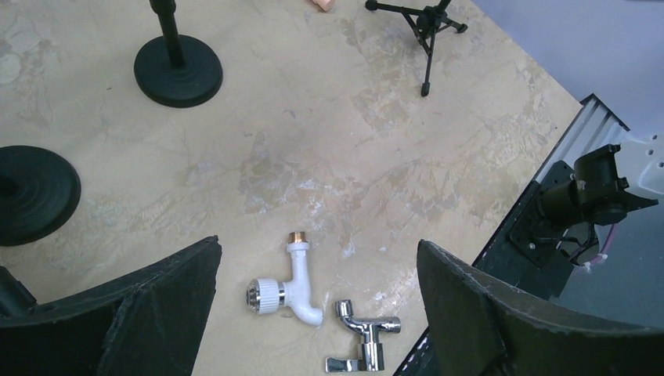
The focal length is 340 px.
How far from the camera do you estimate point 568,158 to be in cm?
59.0

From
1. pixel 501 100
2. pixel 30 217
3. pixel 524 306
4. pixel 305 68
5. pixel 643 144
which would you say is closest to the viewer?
pixel 524 306

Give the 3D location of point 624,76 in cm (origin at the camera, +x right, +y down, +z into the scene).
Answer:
(52.2, -20.8, 60.4)

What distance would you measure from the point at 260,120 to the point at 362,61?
204mm

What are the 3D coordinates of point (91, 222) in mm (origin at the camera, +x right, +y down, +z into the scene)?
(-274, 35, 371)

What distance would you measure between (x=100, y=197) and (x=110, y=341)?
1.246 ft

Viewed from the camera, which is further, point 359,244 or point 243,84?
point 243,84

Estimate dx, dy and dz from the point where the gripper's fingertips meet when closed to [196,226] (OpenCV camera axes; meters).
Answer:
(-0.159, 0.018, 0.250)

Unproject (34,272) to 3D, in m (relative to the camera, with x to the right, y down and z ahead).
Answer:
(-0.311, 0.084, 0.342)

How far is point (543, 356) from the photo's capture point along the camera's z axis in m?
0.060

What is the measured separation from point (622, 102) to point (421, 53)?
1.325ft

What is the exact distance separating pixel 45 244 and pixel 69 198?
0.171 feet

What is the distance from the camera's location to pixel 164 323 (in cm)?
9.7

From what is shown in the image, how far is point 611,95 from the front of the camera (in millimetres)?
640

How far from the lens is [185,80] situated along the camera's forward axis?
0.438 m

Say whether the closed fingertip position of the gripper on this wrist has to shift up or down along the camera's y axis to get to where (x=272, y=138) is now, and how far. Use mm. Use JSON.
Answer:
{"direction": "up", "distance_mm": 96}

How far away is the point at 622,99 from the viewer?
629mm

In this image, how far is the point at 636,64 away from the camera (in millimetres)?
581

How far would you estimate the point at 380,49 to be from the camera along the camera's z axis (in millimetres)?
568

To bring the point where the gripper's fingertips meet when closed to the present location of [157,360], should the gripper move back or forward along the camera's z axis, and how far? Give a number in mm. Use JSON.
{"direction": "back", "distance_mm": 55}

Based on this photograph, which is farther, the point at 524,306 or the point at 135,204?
the point at 135,204

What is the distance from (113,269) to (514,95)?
677 millimetres

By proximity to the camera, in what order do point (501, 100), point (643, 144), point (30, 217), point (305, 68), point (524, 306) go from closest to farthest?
point (524, 306)
point (30, 217)
point (643, 144)
point (305, 68)
point (501, 100)

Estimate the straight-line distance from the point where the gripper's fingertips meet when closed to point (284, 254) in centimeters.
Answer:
27.7

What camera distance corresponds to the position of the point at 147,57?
0.434m

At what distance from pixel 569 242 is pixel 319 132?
41.3 cm

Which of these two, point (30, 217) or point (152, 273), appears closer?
point (152, 273)
